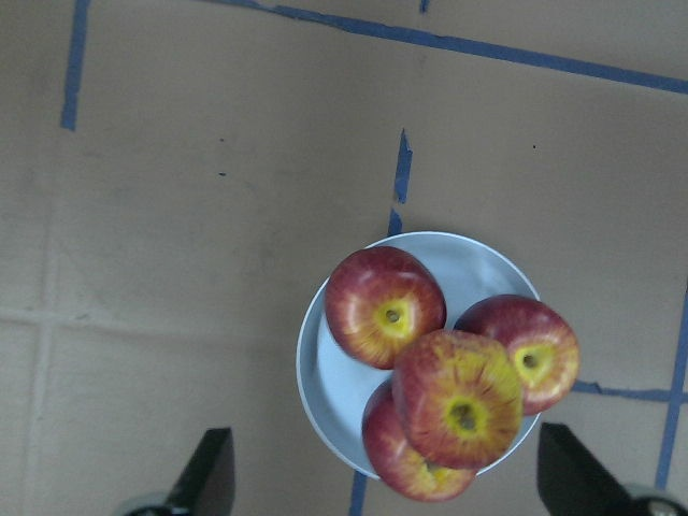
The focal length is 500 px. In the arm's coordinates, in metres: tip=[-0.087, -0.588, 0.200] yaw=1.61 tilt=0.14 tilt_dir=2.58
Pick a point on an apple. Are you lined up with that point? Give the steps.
Apple: pixel (383, 298)
Spot straight below the gripper: (349, 360)
Offset right in the picture ≈ 0.018 m
Offset up in the picture ≈ 0.037 m
Picture right, in the arm's axes = (cos(yaw), sin(yaw)) = (cos(1.61), sin(1.61)) = (-0.039, 0.999)
Picture up, in the arm's axes = (-sin(yaw), cos(yaw)) = (-0.999, -0.039)
Move = offset right · picture right + offset up · picture up = 0.018 · (-0.039, 0.999) + 0.037 · (-0.999, -0.039) = (-0.038, 0.017) m
Target = tip + move = (-0.087, -0.588) + (-0.038, 0.017) = (-0.125, -0.571) m
Length of the move = √((-0.038)² + 0.017²) = 0.042 m
Lined up (within 0.02 m)? 0.042 ≥ 0.02, so no
